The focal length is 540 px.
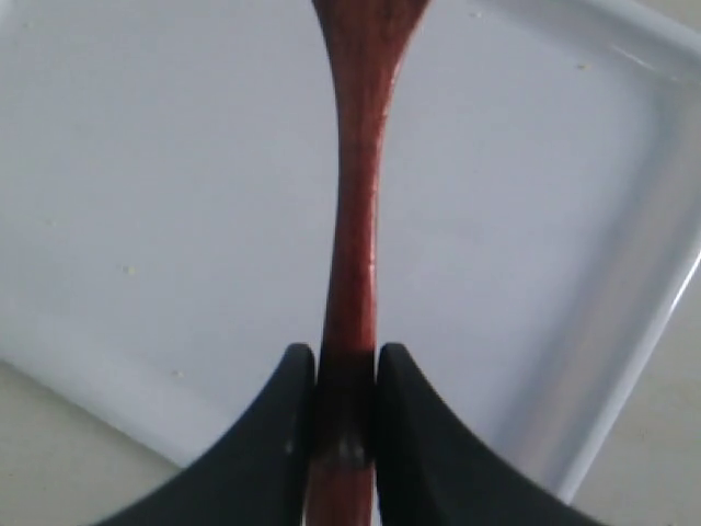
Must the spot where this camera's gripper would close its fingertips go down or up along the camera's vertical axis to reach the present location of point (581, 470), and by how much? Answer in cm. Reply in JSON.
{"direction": "down", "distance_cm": 3.6}

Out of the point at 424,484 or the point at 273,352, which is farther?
the point at 273,352

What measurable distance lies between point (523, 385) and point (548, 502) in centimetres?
11.0

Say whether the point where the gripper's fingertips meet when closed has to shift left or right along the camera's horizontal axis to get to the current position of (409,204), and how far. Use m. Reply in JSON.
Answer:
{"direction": "right", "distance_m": 0.020}

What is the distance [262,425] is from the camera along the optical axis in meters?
0.083

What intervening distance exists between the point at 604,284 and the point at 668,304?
1.9 centimetres

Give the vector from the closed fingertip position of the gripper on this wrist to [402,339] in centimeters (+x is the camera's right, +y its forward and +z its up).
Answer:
(1.8, 5.3, 0.0)

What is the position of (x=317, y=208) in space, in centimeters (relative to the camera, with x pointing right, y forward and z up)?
(-1.0, 17.7, 1.0)

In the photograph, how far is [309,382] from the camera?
0.097 m

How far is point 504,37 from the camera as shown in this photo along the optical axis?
0.576 feet

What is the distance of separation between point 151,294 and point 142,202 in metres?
0.031

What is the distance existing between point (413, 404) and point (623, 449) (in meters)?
0.116

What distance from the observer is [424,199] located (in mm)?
175

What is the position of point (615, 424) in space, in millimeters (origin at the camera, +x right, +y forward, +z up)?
(83, 170, -58)

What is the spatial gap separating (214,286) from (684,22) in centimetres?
16.9

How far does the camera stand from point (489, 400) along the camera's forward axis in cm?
17.0

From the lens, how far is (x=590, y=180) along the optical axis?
171 millimetres

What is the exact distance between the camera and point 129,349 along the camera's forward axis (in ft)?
0.586

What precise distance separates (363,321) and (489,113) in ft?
0.330

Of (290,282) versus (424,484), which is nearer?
(424,484)

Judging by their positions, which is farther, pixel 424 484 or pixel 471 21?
pixel 471 21

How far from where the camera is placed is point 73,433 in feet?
0.595

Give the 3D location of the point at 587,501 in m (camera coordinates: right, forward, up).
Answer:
(0.074, 0.169, -0.081)

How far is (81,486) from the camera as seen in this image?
0.181 meters

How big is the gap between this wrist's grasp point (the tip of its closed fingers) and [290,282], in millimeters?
62
